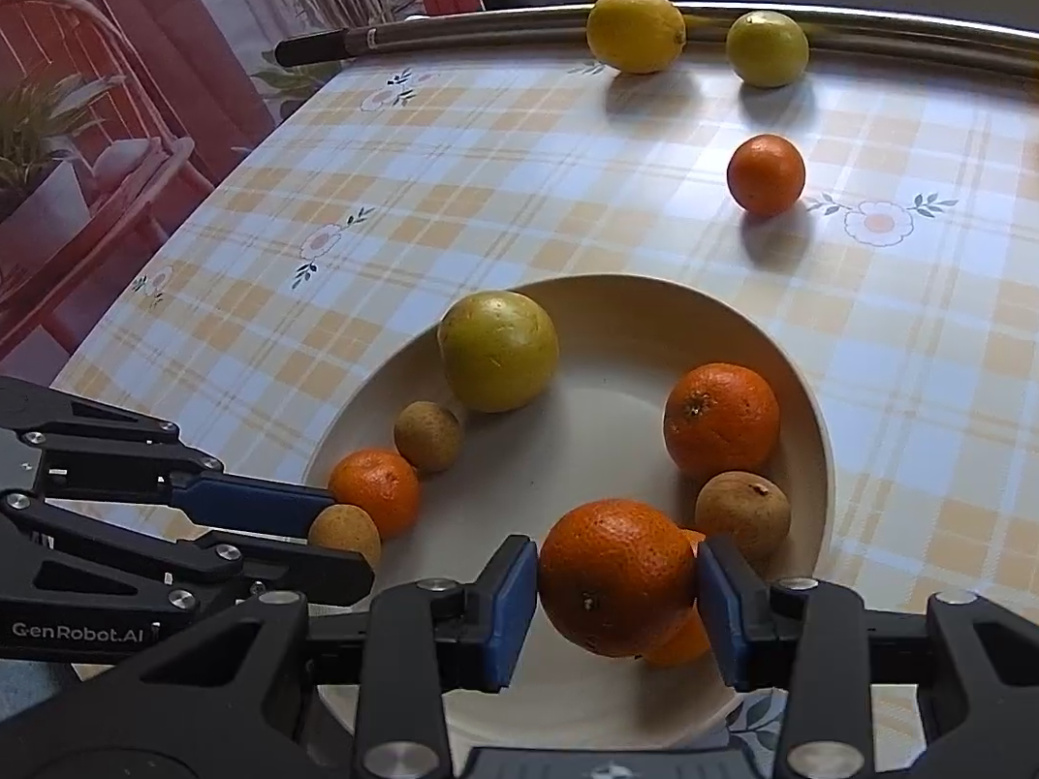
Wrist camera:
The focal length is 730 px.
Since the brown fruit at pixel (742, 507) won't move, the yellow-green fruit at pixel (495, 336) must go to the right in the image to meet it.
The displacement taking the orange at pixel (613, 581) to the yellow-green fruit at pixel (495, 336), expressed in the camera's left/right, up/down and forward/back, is 4.3 cm left, 5.3 cm up and 13.0 cm forward.
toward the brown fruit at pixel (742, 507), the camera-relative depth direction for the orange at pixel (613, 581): farther
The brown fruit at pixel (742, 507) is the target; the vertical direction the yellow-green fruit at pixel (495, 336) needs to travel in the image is down.
